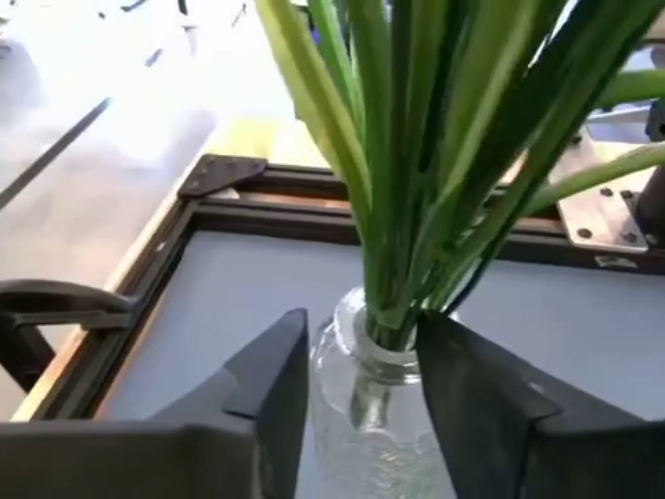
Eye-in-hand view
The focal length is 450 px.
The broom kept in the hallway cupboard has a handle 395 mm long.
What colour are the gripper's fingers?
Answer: Black or dark grey
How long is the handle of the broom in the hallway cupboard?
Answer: The broom's handle is 395 mm long.
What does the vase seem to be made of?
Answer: Clear glass
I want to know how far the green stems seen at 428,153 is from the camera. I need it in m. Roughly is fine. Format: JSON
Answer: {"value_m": 0.08}
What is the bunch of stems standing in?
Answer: A vase
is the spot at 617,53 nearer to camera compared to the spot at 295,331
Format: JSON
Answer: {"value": true}
